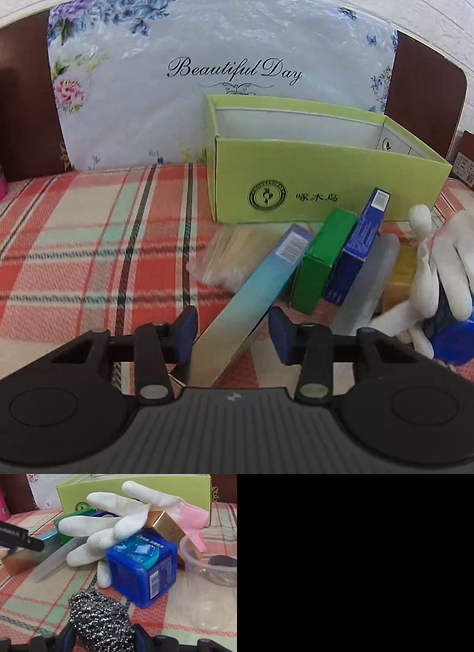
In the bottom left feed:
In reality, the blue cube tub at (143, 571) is 78 millimetres wide.
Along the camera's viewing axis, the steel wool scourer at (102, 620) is 127 millimetres out.
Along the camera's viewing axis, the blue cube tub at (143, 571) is 174 millimetres out.
